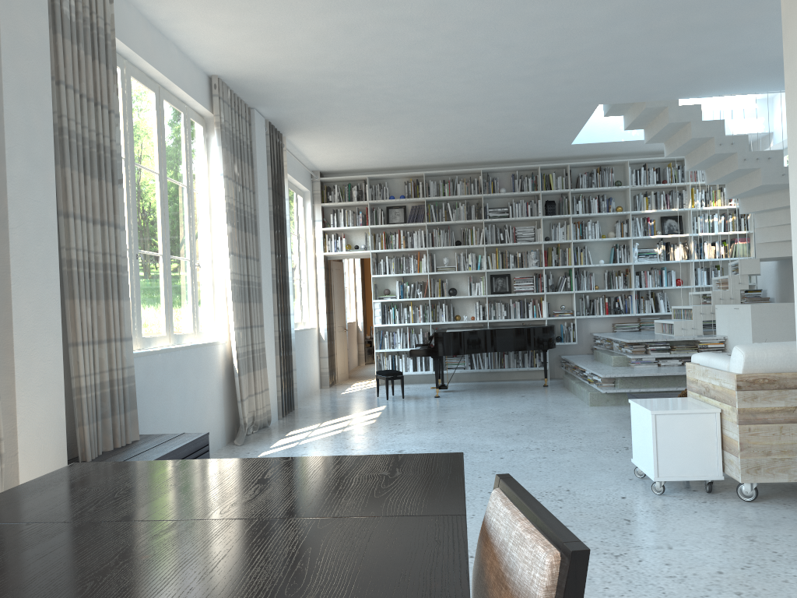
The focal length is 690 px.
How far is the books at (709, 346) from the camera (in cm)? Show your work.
Edge pixels: (697, 347), (724, 346)
True size ~ 31.8 cm
Apparent size = sqrt((724 - 697)**2 + (347 - 346)**2) = 27 px
Depth = focal length * true size / apparent size = 690 * 31.8 / 27 = 812.7 cm
